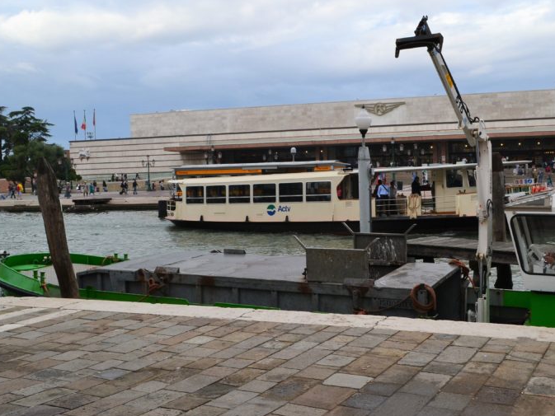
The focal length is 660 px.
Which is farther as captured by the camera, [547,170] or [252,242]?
[547,170]

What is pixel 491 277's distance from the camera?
56.1ft

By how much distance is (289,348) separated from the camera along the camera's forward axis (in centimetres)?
679

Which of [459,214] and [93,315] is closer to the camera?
[93,315]

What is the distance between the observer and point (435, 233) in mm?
27108

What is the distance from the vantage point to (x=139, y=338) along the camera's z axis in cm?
749

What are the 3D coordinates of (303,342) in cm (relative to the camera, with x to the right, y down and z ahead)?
(27, 141, 702)

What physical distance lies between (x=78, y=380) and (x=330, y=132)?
2760 inches

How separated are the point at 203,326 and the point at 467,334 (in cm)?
302

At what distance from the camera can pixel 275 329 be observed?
763 cm

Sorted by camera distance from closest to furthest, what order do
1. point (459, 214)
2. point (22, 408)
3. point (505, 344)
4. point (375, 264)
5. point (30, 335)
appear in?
1. point (22, 408)
2. point (505, 344)
3. point (30, 335)
4. point (375, 264)
5. point (459, 214)

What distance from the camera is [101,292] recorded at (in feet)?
40.3

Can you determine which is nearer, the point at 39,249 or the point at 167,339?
the point at 167,339

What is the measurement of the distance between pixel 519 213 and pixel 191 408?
17.9 ft

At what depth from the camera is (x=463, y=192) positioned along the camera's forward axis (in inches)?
1072

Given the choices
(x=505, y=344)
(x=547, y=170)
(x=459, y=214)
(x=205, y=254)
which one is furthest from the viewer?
(x=547, y=170)

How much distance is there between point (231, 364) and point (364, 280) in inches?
171

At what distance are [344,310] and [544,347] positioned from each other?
4.33m

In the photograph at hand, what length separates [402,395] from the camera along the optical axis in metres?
5.29

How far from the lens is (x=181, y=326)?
7.95 meters

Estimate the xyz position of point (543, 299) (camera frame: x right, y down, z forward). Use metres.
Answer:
(3.56, 1.22, 8.82)

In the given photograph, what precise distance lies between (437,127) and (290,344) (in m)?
66.8

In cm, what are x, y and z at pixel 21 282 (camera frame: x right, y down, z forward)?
(-550, 161, 1449)
